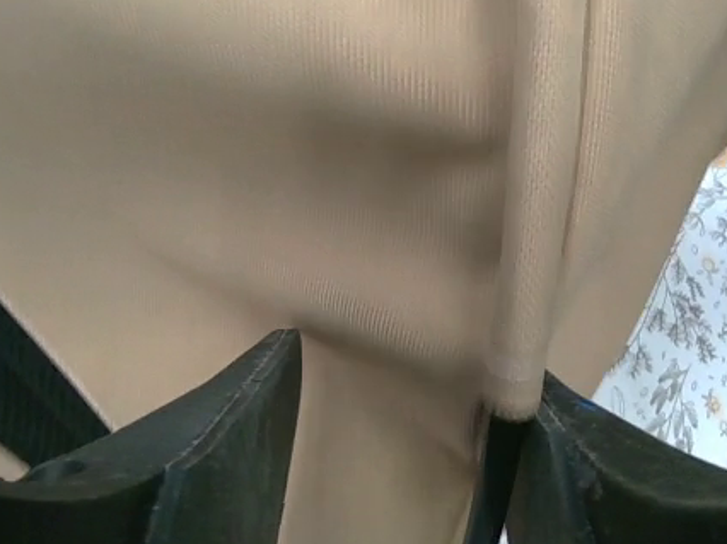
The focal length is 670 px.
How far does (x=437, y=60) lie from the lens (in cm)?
10.6

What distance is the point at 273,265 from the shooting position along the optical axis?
0.139 meters

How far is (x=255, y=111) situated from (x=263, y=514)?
70mm

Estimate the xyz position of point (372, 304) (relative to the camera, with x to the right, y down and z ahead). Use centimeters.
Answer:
(0.2, 0.6, 13.1)

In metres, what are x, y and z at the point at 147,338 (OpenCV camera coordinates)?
(-0.052, 0.016, 0.163)

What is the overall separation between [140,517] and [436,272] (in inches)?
2.97

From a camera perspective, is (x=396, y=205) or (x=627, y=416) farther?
(x=627, y=416)

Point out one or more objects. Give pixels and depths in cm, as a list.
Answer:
- tent (292, 109): 11.9 cm

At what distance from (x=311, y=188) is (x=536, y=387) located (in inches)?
2.20

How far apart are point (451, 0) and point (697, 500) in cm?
8.0

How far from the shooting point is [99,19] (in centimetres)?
12.3

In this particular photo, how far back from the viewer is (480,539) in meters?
0.122

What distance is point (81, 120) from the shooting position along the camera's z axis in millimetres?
139

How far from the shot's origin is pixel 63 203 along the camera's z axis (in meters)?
0.153

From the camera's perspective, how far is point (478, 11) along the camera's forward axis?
0.340ft

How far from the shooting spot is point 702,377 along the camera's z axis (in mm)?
417

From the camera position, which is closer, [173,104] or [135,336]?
[173,104]

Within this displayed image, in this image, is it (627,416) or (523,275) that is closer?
(523,275)
